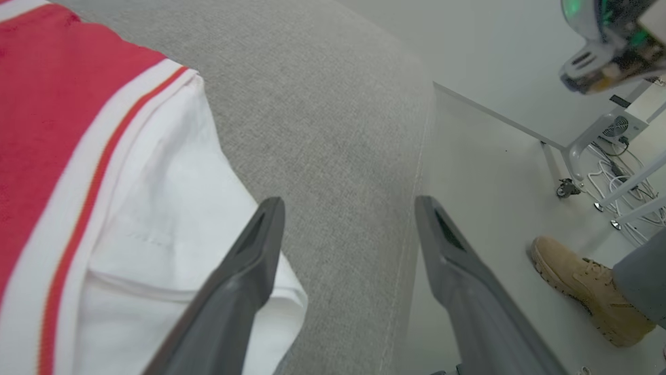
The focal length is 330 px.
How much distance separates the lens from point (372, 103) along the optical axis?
0.28m

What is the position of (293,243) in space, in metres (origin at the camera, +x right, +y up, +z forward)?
(-0.019, -0.027, 0.166)

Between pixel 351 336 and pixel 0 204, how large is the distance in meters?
0.14

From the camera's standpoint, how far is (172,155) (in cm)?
15.6

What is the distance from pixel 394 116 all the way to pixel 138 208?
20.6 cm

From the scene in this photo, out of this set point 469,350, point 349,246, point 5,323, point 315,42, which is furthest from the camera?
point 315,42

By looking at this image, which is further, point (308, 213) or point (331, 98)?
point (331, 98)

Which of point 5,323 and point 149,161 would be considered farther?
point 149,161

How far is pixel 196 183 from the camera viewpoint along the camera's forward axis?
0.15 meters

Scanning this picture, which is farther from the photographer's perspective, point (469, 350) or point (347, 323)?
point (347, 323)

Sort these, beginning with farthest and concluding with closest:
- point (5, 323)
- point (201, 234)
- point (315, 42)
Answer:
point (315, 42) → point (201, 234) → point (5, 323)

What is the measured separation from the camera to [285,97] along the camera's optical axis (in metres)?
0.23

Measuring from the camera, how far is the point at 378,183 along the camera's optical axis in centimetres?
21.9

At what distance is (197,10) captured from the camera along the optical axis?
0.889 ft

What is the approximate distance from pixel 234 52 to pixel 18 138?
0.483ft

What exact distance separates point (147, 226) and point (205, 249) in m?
0.02

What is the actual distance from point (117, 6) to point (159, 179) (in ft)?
0.55

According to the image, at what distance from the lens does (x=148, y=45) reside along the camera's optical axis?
0.691 feet

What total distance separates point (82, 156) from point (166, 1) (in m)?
0.19

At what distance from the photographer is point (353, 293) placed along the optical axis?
16.4 centimetres

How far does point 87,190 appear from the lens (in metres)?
0.13

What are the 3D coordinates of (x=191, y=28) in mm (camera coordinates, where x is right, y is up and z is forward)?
(-106, 119, 247)

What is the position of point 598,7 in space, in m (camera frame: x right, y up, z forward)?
(0.070, 0.047, 0.078)
